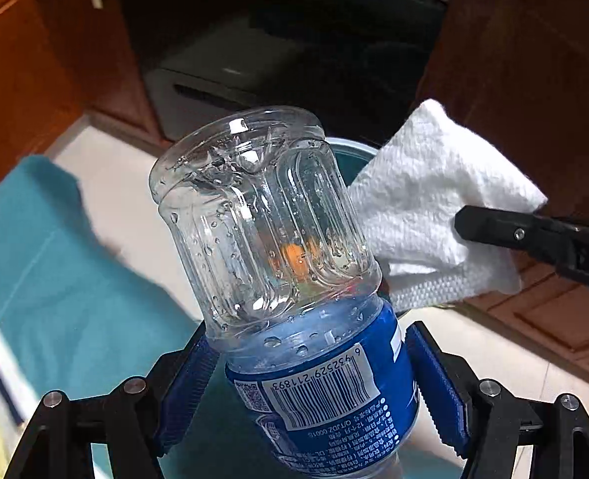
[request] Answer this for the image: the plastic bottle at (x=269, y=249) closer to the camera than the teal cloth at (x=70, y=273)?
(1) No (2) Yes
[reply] 2
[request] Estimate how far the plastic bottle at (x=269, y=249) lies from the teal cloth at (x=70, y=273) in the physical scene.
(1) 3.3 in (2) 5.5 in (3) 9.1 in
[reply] 3
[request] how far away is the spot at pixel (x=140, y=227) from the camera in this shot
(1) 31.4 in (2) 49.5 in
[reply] 1
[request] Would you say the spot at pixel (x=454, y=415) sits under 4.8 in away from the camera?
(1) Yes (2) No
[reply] 1
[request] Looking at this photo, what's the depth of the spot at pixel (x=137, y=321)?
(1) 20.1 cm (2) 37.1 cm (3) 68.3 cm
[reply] 1
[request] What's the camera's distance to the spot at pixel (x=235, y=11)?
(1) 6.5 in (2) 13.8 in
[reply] 2
